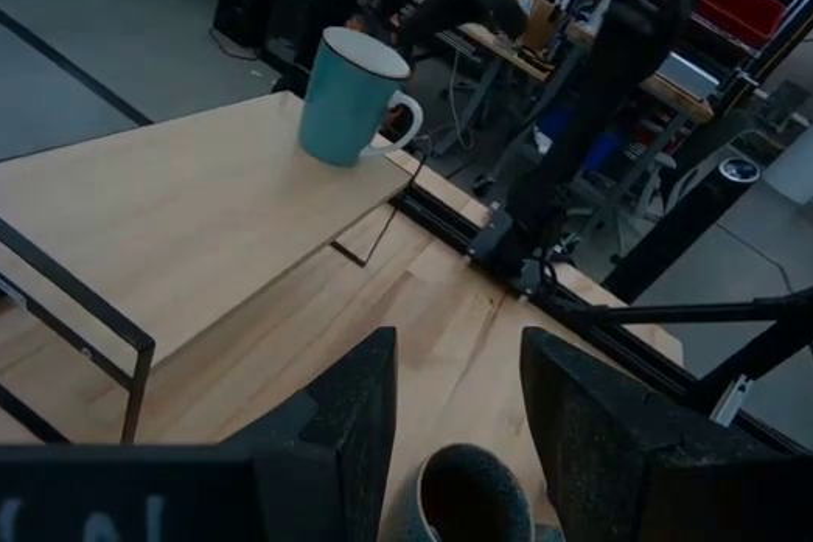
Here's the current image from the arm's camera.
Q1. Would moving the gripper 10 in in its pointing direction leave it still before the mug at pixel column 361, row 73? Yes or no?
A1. yes

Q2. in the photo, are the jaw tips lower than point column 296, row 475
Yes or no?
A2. no

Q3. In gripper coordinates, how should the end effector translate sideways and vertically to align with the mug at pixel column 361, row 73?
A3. left: 6.8 cm, up: 6.5 cm

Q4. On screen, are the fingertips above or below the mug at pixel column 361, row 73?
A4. below

